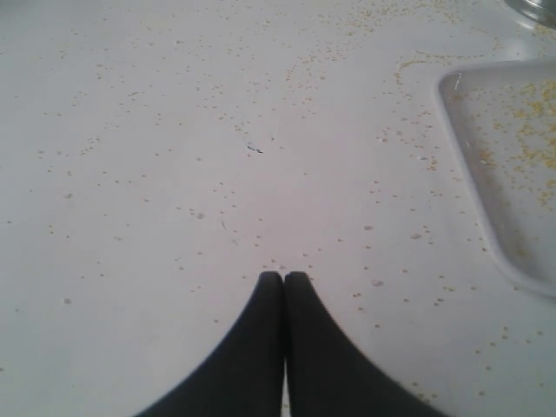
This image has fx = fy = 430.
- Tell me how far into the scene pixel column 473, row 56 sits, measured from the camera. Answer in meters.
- Estimated at 0.362 m.
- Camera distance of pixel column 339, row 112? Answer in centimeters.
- That's 33.6 cm.
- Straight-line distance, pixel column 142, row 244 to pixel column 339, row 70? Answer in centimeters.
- It comes to 21.9 cm.
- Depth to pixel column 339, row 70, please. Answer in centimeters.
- Maybe 37.1 cm.
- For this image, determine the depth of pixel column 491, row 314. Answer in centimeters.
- Pixel column 491, row 314 sits about 22.1 cm away.
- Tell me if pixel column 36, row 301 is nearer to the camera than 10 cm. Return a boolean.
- false
